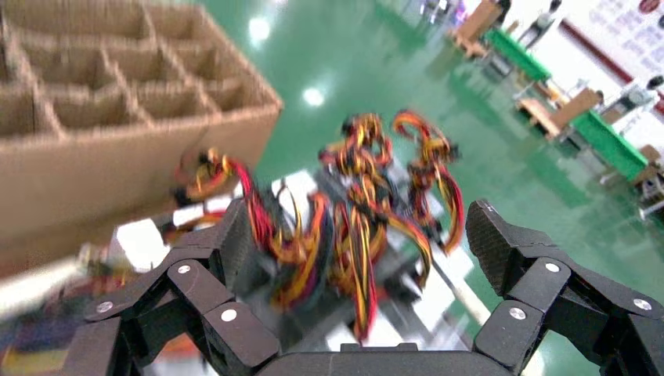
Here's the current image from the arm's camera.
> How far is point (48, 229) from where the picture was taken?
Estimated at 37.9 cm.
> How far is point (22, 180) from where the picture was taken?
Estimated at 31.6 cm.
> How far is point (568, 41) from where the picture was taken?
Estimated at 477.4 cm.
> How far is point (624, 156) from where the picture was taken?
Estimated at 418.0 cm.
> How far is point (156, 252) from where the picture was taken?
Estimated at 28.4 cm.
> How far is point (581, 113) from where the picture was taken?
Estimated at 432.1 cm.
